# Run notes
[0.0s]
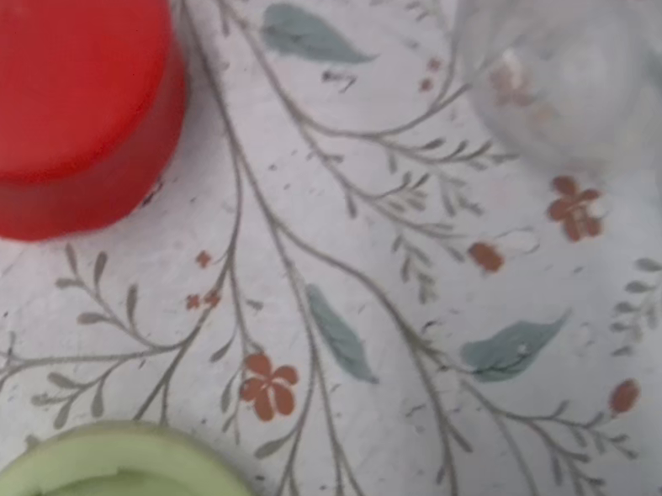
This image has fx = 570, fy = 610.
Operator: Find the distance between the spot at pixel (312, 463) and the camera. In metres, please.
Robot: 0.139 m
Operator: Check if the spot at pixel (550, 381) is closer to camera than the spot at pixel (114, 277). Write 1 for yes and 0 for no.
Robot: 0
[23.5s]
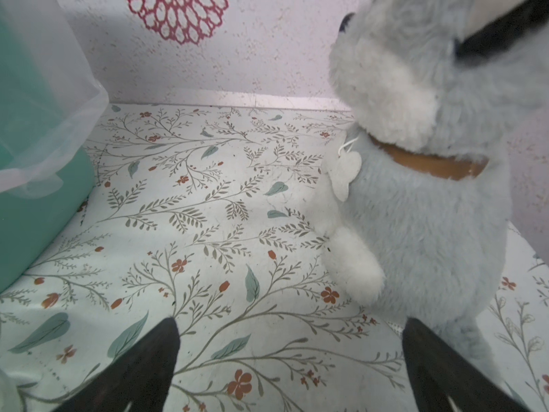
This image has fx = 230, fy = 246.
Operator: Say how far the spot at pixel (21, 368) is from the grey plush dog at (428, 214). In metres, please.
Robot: 0.282 m
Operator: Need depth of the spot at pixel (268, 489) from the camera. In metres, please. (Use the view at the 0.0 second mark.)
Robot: 0.135 m
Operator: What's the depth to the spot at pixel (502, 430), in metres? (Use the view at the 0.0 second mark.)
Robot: 0.156 m
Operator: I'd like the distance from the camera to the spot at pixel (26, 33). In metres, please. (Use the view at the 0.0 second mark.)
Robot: 0.110 m
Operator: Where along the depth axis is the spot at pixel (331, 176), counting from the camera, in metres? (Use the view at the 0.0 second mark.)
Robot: 0.157 m
